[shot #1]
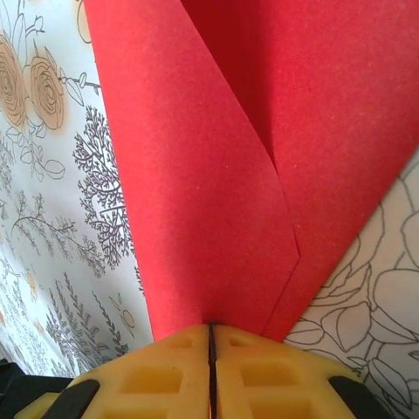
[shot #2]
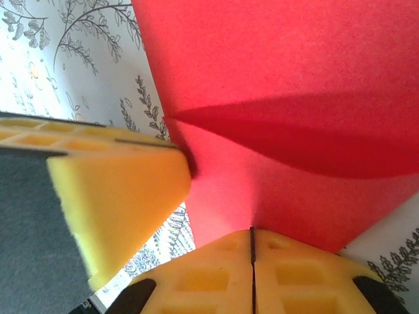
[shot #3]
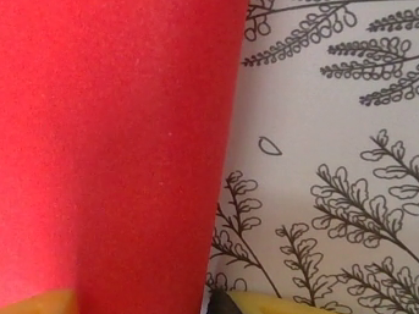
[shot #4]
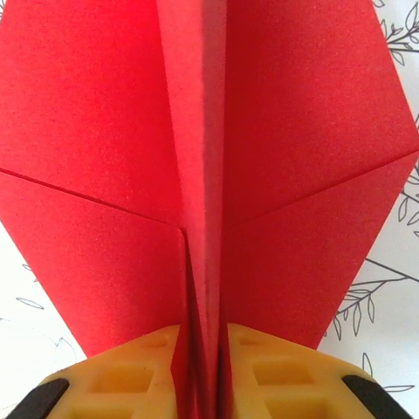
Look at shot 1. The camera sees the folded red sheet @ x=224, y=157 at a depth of 6.9 cm.
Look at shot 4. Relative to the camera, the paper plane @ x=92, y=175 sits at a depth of 8.0 cm.
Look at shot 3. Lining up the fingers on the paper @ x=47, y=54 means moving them 2.0 cm to the left and 4.6 cm up.
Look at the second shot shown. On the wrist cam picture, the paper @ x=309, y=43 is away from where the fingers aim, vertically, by 6.1 cm up.
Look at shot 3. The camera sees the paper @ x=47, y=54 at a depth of 8.9 cm.
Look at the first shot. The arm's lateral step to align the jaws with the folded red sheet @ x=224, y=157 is 0.2 cm to the right.
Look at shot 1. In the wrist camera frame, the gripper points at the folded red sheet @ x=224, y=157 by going up.
